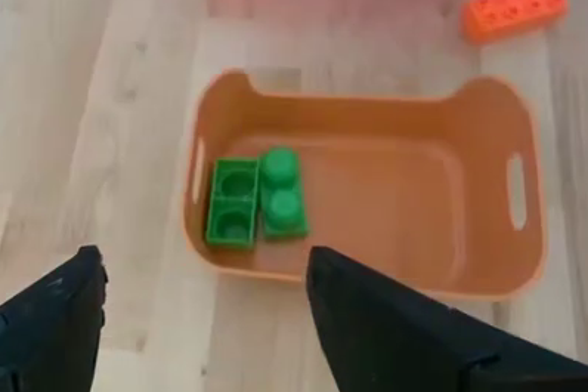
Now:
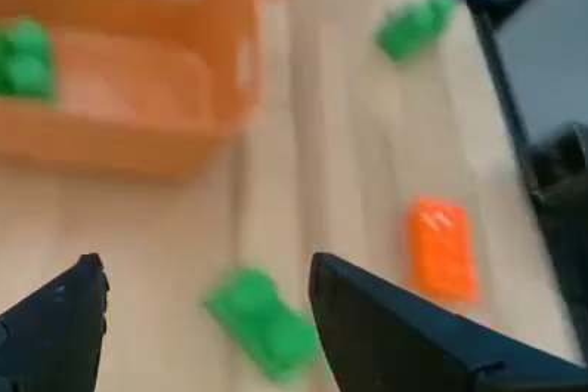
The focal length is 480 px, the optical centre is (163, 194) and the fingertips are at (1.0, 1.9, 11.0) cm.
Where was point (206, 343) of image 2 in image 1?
out of view
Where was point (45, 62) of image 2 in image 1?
[297, 190]
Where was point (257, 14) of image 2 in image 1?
[531, 122]
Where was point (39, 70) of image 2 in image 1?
[294, 203]
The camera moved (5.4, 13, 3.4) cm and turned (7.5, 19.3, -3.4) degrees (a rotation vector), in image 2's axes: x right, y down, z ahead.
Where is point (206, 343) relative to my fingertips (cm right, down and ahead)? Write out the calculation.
In image 1: out of view, so can't triangulate
Depth ≈ 27.7 cm
Right of the camera = (x − centre x) × depth / focal length = (206 − 163) × 27.7 / 480 = 2.5 cm
Down from the camera = (y − centre y) × depth / focal length = (343 − 194) × 27.7 / 480 = 8.6 cm
Offset = (right, down, depth) − fingertips = (2.5, 8.6, 27.7) − (1.0, 1.9, 11.0) = (1.5, 6.7, 16.7) cm
If I closed now, would that point be between the fingertips? no
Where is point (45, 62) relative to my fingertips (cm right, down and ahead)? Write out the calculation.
In image 1: (297, 190)
Lens distortion: small
Without the rotation = (297, 190) rotated by (-7.5, -19.3, 3.4) degrees = (130, 256)
Disparity in y = 256 − 62 = 194 px
Pixels from centre = 256 − 194 = 62 px
Depth = (focal length × move down − pixels from centre × move ahead) / disparity = (480 × 13 − 62 × 3.4) / 194 = (6240 − 210.8) / 194 = 6029.2 / 194 = 31.1 cm
Right of the camera = (x − centre x) × depth / focal length = (45 − 163) × 31.1 / 480 = -7.6 cm
Down from the camera = (y − centre y) × depth / focal length = (62 − 194) × 31.1 / 480 = -8.6 cm
Offset = (right, down, depth) − fingertips = (-7.6, -8.6, 31.1) − (1.0, 1.9, 11.0) = (-8.6, -10.5, 20.1) cm
If I closed now, would that point be between the fingertips? no
